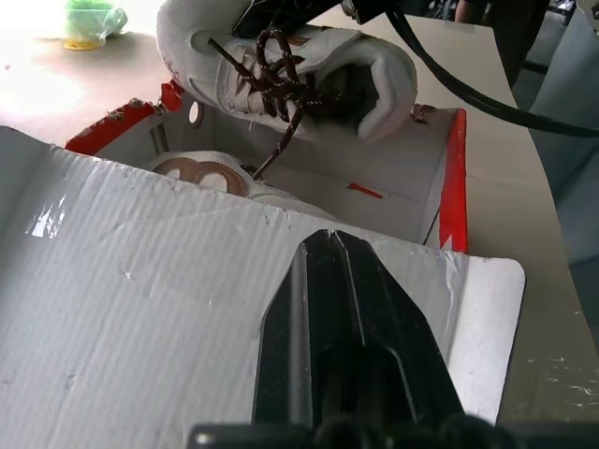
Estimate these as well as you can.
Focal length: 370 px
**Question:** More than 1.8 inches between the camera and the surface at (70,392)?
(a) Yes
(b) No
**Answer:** (a) Yes

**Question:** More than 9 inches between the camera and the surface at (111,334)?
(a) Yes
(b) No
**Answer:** (b) No

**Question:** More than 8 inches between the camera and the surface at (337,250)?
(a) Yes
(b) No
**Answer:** (b) No

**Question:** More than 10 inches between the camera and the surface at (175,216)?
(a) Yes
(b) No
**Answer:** (b) No

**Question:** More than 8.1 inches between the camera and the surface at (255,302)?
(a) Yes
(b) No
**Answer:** (b) No

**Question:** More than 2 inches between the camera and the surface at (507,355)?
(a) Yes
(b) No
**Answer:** (a) Yes

